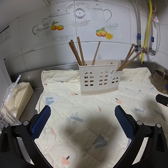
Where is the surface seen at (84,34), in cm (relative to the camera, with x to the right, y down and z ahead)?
(0.1, -24.8, 34.6)

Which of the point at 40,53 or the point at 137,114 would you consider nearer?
the point at 137,114

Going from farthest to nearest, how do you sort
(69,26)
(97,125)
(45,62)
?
(45,62) > (69,26) > (97,125)

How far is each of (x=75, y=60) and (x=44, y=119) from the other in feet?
1.243

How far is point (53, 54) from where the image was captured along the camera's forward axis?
0.378m

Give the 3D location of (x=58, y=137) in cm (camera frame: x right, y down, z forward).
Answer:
(-7.7, 16.6, 19.5)

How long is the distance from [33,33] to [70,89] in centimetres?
36.7

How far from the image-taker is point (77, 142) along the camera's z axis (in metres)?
0.186

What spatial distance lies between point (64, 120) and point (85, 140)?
0.334ft

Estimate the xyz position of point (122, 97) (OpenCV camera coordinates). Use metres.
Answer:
(0.179, 0.063, 0.331)

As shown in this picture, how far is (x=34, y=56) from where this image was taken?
1.189 feet

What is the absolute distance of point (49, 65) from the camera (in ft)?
1.340

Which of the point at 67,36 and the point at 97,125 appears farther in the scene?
the point at 67,36

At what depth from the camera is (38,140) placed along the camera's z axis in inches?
6.78

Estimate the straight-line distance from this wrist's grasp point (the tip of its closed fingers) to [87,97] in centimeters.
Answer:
22.1

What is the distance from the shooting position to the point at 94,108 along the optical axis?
0.297 meters

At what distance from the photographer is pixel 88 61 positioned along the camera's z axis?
0.338 m

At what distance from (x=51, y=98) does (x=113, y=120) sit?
0.269 meters

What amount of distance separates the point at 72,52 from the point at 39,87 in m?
0.289

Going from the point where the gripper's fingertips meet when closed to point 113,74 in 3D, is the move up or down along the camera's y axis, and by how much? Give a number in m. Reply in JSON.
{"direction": "up", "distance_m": 0.075}

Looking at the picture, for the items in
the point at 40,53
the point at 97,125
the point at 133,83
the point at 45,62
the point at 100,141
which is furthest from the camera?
the point at 133,83

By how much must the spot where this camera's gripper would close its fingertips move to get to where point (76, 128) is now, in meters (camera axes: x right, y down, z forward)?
(-0.020, 0.110, 0.095)

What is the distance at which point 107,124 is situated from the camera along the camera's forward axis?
232mm

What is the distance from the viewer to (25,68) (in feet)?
1.262

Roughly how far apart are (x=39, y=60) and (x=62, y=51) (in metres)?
0.142

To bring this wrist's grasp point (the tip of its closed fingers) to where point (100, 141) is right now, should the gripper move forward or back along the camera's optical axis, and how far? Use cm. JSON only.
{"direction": "forward", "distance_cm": 5.3}
